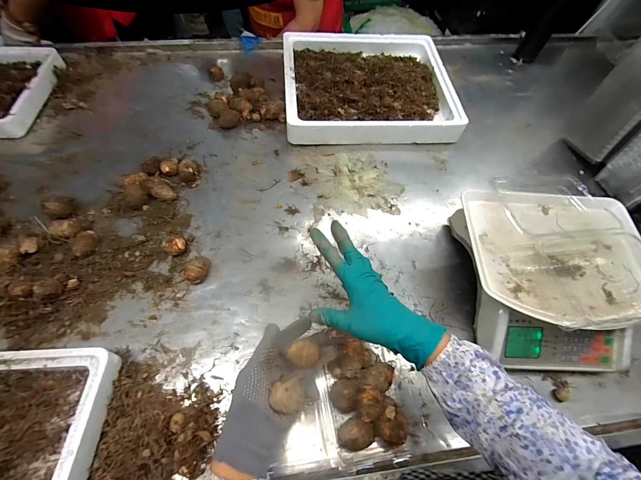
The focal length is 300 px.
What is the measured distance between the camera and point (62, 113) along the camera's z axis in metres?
0.774

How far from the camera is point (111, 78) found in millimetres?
847

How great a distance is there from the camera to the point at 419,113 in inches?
30.06

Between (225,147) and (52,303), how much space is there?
1.542 ft

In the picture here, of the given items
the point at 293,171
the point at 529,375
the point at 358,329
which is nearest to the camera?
the point at 358,329

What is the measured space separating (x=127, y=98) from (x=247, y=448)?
2.928 feet

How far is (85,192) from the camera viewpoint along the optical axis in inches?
25.87

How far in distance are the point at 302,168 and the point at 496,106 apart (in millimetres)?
612

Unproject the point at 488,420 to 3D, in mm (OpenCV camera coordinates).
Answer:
(166, 179, 293)

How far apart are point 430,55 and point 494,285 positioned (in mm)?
731

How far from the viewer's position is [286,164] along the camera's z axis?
716mm

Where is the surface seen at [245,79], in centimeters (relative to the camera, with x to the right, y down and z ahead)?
(-20.5, -43.7, 80.6)

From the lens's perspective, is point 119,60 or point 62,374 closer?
point 62,374

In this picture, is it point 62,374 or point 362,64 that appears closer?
point 62,374

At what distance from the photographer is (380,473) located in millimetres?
405

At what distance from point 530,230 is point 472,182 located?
22.6cm

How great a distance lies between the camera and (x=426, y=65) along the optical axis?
851mm

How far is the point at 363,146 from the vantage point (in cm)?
75.2

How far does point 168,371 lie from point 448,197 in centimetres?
67.2

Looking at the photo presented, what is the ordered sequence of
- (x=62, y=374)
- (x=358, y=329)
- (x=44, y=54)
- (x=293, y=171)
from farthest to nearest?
(x=44, y=54)
(x=293, y=171)
(x=62, y=374)
(x=358, y=329)

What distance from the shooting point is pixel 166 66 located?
0.891m

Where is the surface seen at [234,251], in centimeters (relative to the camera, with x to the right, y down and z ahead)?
(-17.3, 2.4, 59.4)

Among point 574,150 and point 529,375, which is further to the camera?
point 574,150
